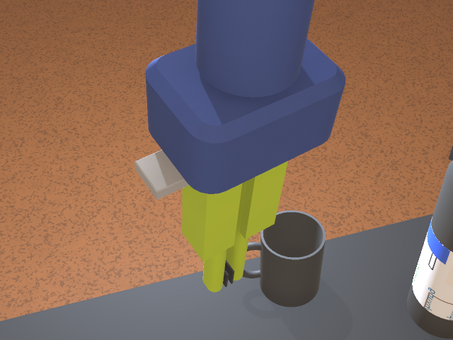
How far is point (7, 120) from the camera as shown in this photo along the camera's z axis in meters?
2.090

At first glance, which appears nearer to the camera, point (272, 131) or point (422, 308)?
point (272, 131)

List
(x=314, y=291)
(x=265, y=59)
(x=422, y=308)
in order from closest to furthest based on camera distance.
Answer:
1. (x=265, y=59)
2. (x=422, y=308)
3. (x=314, y=291)

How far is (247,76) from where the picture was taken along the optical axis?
22.0 cm

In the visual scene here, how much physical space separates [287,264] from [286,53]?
0.541 meters

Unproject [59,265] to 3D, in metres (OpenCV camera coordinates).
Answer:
(-0.450, 0.256, 1.623)

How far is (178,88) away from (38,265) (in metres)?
1.500

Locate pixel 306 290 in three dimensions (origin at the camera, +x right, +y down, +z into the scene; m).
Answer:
(0.103, 0.155, 0.774)

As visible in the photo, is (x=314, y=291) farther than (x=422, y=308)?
Yes

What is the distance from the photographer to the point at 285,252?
0.835m

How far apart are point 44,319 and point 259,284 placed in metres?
0.286

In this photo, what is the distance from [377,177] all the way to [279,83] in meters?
1.672

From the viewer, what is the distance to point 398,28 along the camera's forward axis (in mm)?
2469

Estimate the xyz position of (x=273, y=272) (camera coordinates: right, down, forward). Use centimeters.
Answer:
(5.9, 12.8, 75.4)

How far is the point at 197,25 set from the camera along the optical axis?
22.2 cm

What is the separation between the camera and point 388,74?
2.233 metres

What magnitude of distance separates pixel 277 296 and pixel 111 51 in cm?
181.1

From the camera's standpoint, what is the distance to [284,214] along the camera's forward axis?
781mm

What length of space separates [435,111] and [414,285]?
1442mm

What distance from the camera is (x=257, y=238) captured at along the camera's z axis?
5.493 ft

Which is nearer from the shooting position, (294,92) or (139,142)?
(294,92)

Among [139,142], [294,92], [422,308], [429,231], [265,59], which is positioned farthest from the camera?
[139,142]

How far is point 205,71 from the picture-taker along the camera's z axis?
229mm
